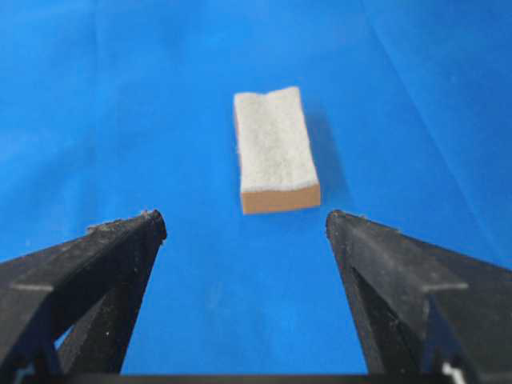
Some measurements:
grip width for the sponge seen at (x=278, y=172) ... 2.1 inches
